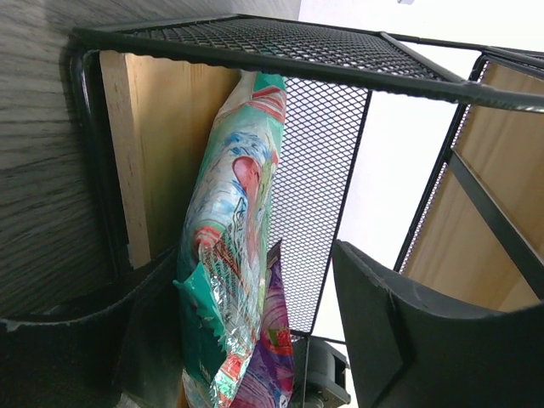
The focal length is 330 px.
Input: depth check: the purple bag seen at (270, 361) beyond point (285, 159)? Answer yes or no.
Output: no
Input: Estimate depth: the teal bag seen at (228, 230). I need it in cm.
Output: Close to 10.6 cm.
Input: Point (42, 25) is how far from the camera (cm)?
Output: Estimated at 7.4 cm.
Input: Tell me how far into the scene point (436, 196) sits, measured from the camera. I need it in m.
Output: Its depth is about 0.259 m.
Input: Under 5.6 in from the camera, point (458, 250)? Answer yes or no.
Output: no
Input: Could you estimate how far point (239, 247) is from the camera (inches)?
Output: Looks like 4.5 in.
